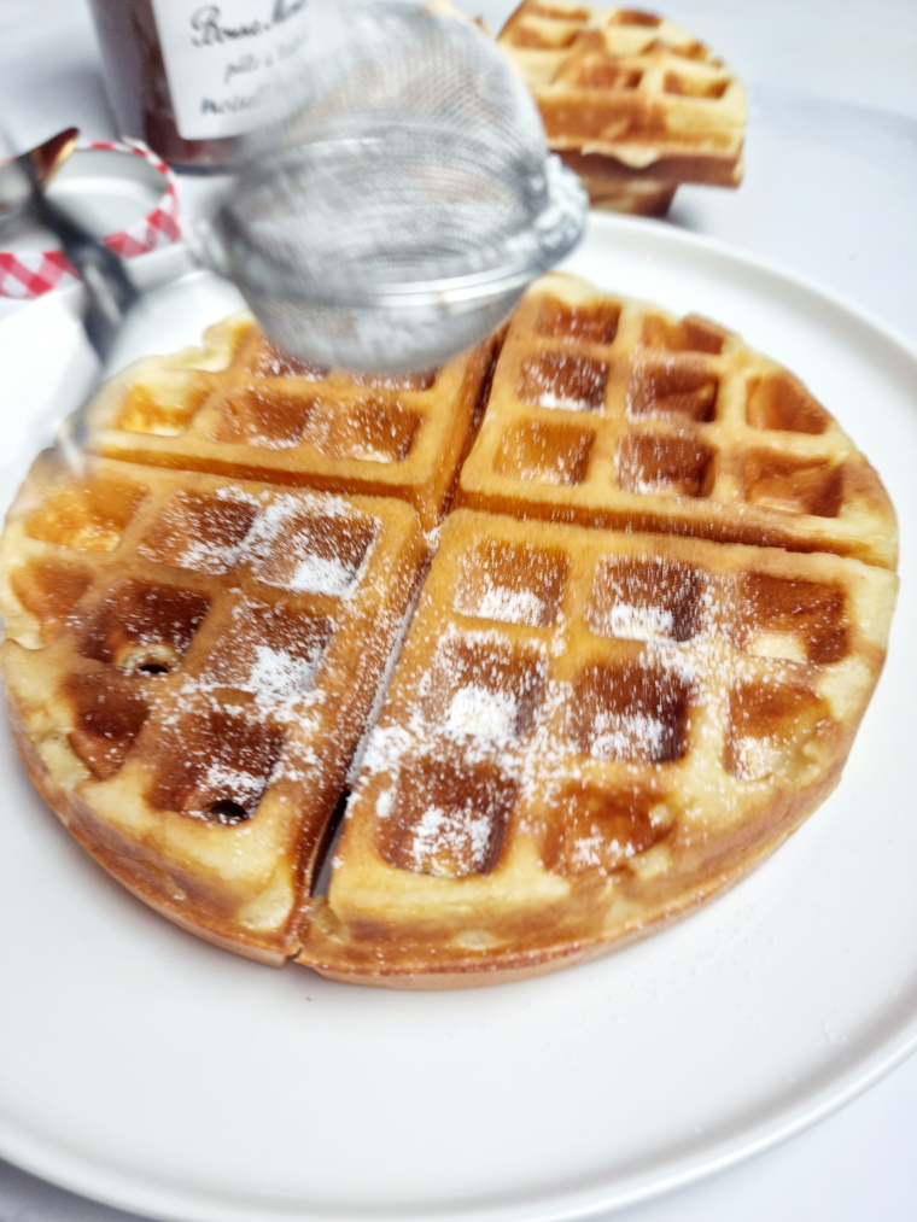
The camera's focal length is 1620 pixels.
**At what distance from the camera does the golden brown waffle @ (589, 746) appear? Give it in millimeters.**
It's roughly 291 mm from the lens.

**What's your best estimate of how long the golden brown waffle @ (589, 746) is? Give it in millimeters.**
close to 123 mm

